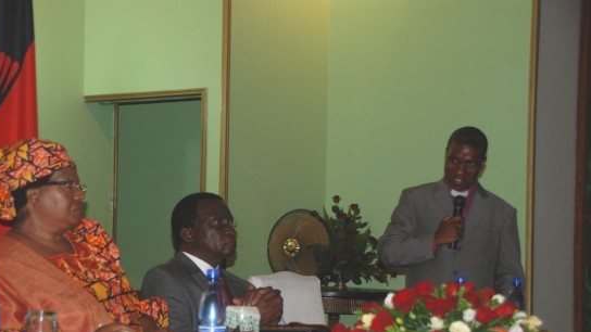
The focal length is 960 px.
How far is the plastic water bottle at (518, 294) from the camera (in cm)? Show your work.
Edge pixels: (516, 277), (521, 310)
Actual span ≈ 13.0 cm
Span in pixels = √((521 - 516)² + (310 - 277)²) = 33 px
Depth = focal length × actual span / span in pixels = 960 × 13.0 / 33 = 378.2 cm
